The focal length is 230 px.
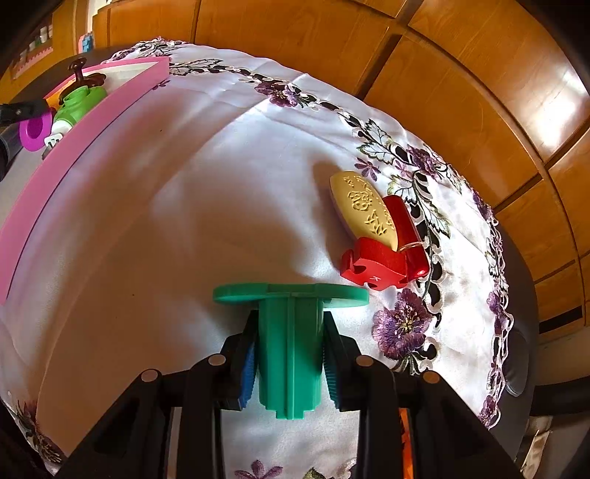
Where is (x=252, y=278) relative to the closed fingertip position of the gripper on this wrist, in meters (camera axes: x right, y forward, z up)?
(-0.023, 0.001, 0.025)

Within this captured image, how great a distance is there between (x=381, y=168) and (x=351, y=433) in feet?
0.77

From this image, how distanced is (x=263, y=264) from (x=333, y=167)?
0.11 m

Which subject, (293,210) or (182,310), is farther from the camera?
(293,210)

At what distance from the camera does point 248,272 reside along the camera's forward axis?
0.13 meters

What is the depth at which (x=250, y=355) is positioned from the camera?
84 millimetres

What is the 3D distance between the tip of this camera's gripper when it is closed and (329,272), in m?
0.04

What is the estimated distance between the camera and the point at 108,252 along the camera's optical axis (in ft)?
0.34

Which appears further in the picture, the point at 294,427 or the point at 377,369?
the point at 294,427

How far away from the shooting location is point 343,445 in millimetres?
100

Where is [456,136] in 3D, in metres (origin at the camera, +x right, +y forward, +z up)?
(0.303, 0.286, 0.221)

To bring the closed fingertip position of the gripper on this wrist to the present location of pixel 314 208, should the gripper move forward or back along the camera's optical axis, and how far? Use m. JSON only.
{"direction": "forward", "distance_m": 0.034}

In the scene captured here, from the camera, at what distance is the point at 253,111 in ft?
0.62

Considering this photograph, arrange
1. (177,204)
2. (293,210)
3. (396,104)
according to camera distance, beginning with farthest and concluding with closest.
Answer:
(396,104)
(293,210)
(177,204)

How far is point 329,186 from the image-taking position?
17.7cm

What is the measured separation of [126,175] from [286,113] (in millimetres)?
168

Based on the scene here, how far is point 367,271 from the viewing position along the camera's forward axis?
134mm

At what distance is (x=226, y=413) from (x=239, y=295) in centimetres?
6.6

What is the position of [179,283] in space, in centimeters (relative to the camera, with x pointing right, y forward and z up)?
(-6.2, 11.5, -1.5)

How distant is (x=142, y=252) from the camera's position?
4.47 inches

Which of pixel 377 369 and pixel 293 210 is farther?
pixel 293 210

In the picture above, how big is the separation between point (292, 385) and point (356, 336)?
2.63 inches

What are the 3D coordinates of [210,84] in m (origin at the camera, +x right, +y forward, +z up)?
(-0.094, 0.195, 0.202)

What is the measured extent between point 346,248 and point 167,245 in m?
0.12

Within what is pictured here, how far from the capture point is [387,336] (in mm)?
140

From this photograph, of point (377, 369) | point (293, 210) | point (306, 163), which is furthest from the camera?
point (306, 163)

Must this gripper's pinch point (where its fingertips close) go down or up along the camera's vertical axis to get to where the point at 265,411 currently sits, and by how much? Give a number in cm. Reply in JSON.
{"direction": "down", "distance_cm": 4.6}
